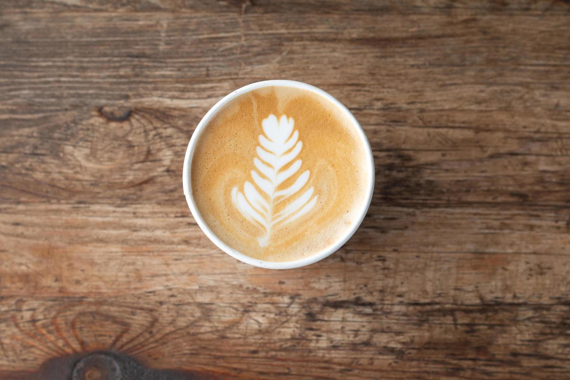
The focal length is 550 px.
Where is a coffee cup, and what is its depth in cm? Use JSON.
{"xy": [278, 174], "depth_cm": 26.4}
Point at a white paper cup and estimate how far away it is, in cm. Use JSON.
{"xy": [240, 254], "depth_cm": 25.7}
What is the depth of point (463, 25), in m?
0.30
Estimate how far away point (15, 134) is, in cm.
30.6
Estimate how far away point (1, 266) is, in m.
0.30
